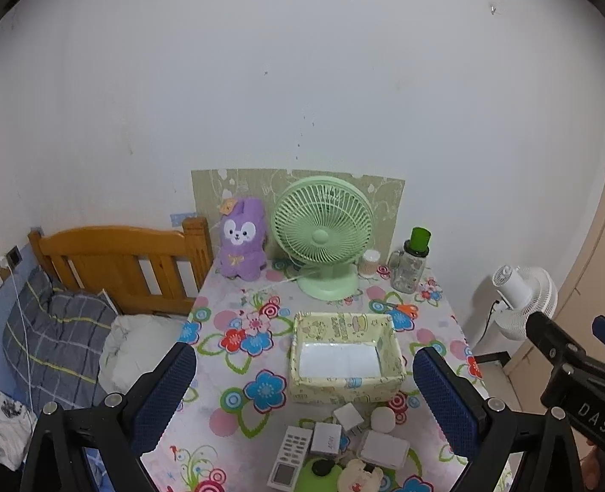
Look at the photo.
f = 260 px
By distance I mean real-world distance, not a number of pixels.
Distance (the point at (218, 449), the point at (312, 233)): 453mm
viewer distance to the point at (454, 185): 688mm
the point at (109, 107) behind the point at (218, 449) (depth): 207mm
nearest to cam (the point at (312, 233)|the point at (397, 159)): the point at (312, 233)
